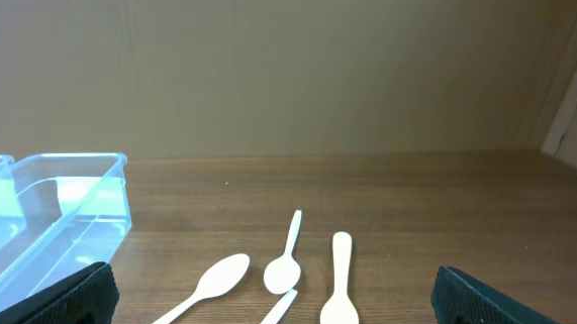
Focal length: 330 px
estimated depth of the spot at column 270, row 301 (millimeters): 320
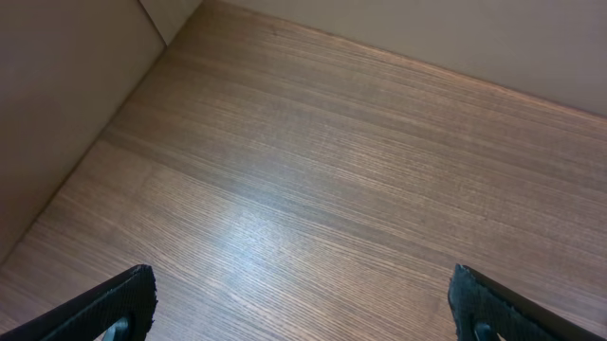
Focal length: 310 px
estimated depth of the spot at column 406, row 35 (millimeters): 400
